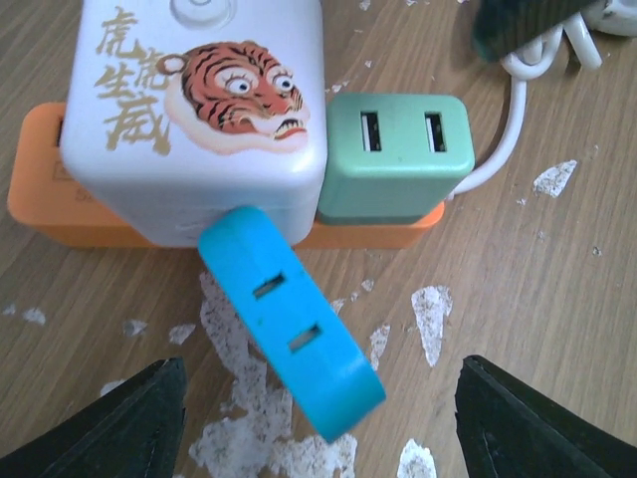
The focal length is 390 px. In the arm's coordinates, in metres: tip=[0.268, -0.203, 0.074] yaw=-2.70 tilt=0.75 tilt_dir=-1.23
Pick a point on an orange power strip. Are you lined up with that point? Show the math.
Orange power strip: pixel (50, 201)
Where the gripper would land if lowered vertically: (320, 383)
Error right in the image ~ -0.092 m
Error up in the image ~ 0.060 m
Image right, in the arm's axes = (cos(yaw), sin(yaw)) = (cos(-2.70), sin(-2.70)) = (-0.904, -0.427)
Image up, in the arm's axes = (-sin(yaw), cos(yaw)) = (0.427, -0.904)
Move = error right * image right + error up * image up = -0.092 * (-0.904, -0.427) + 0.060 * (0.427, -0.904) = (0.109, -0.015) m
Target = tip + move = (0.268, -0.203) + (0.109, -0.015) = (0.377, -0.218) m
Length of the move = sqrt(0.109**2 + (-0.015)**2) = 0.110 m
Lined up (within 0.02 m)? 0.110 >= 0.02, so no
